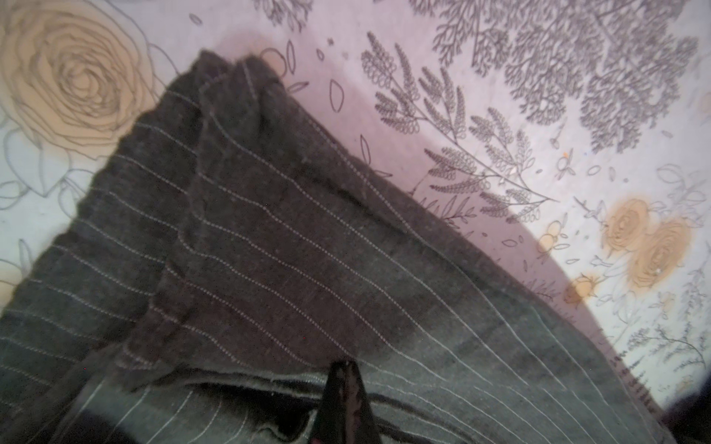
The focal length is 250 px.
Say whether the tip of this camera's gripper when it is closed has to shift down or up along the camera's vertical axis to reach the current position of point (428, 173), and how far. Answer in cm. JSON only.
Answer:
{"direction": "up", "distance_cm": 7.3}

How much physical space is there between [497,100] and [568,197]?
62mm

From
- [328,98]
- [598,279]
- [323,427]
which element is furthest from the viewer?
[598,279]

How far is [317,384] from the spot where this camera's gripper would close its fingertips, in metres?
0.017

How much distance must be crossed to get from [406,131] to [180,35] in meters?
0.075

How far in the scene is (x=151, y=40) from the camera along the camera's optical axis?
70mm

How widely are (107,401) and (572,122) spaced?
198 mm

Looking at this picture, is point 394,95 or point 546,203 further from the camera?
point 546,203

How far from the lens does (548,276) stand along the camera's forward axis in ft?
0.437

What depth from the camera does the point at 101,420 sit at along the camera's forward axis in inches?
3.08

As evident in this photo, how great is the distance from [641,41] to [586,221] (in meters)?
0.072

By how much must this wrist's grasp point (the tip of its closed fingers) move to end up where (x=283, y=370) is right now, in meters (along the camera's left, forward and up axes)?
(0.022, 0.000, 0.002)

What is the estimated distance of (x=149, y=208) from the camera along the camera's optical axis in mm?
78

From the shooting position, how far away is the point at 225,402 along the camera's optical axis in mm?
90

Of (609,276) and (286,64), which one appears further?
(609,276)

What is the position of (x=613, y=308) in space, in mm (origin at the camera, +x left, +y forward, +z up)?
(-167, 154, -44)

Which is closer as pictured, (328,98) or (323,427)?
(323,427)

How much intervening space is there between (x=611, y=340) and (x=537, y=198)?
0.130 metres

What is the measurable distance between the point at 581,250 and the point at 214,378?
0.183 metres

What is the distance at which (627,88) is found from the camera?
10.8 centimetres

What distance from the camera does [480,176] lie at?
106 mm

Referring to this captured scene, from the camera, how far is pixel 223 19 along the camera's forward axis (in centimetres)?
7.2

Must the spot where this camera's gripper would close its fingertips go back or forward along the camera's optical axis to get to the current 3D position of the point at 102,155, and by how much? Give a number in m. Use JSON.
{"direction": "back", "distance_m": 0.018}

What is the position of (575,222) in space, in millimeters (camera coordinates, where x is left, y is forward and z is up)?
(-116, 125, 5)

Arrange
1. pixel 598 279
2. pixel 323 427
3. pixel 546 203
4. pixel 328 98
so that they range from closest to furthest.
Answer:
pixel 323 427, pixel 328 98, pixel 546 203, pixel 598 279

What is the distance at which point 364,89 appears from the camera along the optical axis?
8.6 centimetres

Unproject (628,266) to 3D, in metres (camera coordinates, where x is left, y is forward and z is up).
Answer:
(-0.166, 0.145, -0.018)
